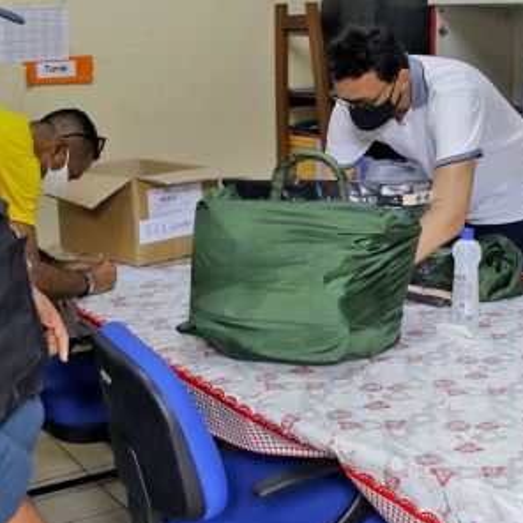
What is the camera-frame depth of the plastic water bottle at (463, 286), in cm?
238.5
